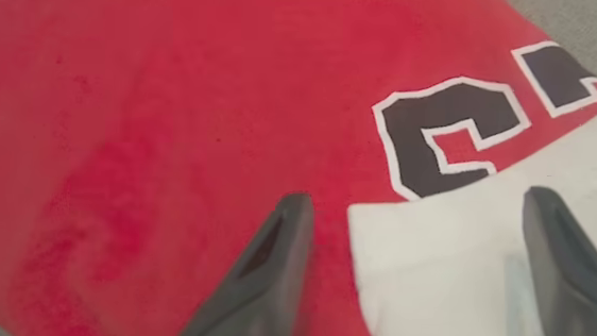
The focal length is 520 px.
The estimated depth of pixel <255, 322> from the camera is 7.9 centimeters.
The estimated depth of pixel <407, 224> from the camera is 11.7 centimeters.
The estimated depth of pixel <421, 284> from the camera is 10.6 centimeters.
